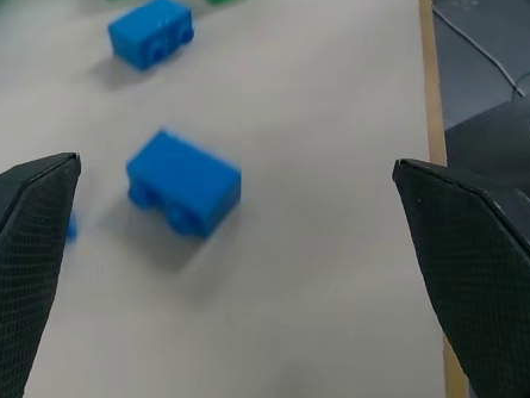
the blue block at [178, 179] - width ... 2.3 cm
